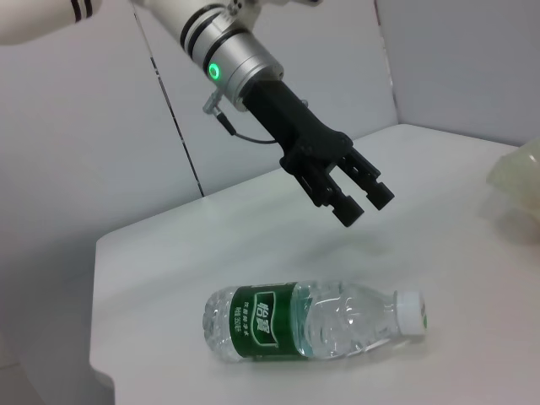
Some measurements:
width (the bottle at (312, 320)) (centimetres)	6
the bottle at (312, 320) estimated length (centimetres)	18
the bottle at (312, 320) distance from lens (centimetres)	39
